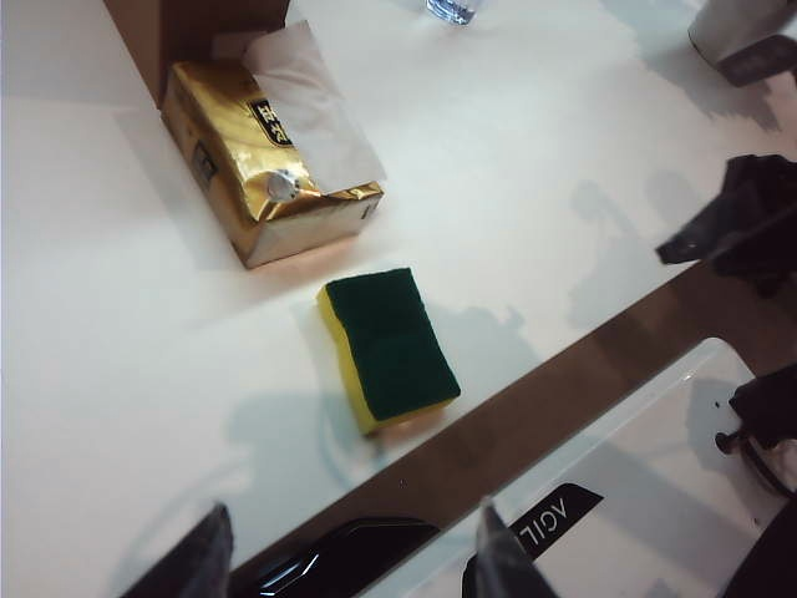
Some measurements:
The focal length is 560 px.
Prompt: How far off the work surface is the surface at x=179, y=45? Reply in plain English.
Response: It's 61 mm up.

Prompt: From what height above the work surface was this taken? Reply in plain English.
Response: The camera is at 360 mm.

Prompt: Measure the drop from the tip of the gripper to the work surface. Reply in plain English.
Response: The tips are 263 mm up.

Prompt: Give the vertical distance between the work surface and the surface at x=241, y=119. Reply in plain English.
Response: It's 62 mm up.

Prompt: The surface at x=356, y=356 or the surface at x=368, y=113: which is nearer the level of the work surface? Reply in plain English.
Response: The surface at x=368, y=113 is lower.

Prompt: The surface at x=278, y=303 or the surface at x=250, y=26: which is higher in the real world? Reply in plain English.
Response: It's the surface at x=250, y=26.

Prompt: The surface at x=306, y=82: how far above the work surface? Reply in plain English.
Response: It's 61 mm up.

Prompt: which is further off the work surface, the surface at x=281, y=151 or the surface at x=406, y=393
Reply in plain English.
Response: It's the surface at x=281, y=151.

